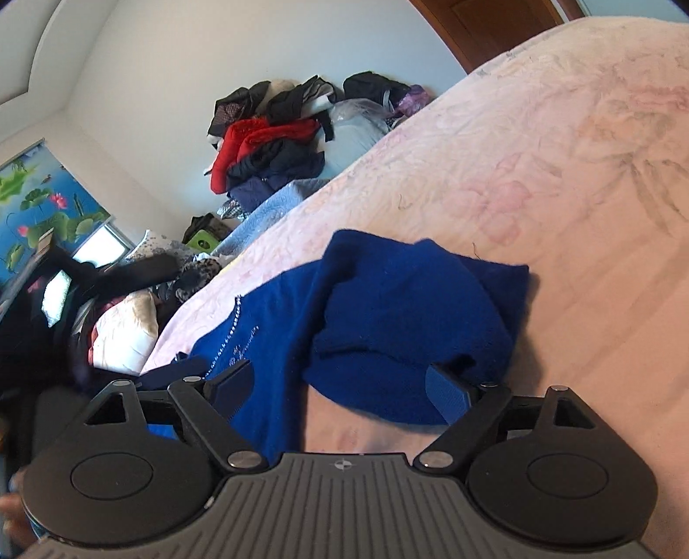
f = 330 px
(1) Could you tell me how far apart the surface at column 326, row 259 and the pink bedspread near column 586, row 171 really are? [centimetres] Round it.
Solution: 22
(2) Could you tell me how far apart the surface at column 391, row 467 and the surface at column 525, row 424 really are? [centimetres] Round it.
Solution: 5
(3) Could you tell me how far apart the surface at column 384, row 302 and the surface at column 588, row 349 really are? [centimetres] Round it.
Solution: 13
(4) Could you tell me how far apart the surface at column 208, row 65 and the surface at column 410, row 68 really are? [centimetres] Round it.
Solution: 140
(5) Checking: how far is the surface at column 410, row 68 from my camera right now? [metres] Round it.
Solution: 1.74
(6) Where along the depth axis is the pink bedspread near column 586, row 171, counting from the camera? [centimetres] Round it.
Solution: 16
